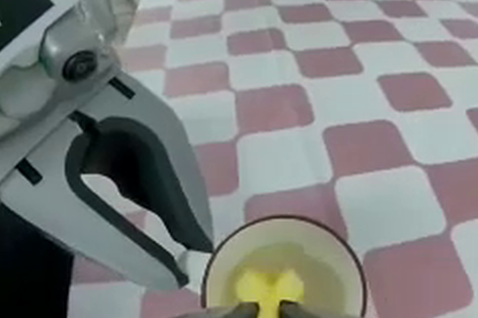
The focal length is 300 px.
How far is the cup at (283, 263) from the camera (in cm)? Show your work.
Physical size ≈ 7.8 cm
Edges: (211, 258), (361, 269)
Apparent size = √((361 - 211)² + (269 - 258)²) = 150 px
Depth = focal length × physical size / apparent size = 300 × 7.8 / 150 = 15.6 cm
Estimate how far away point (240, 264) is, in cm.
15.3
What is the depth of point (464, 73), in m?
0.365
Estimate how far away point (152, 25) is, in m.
0.459
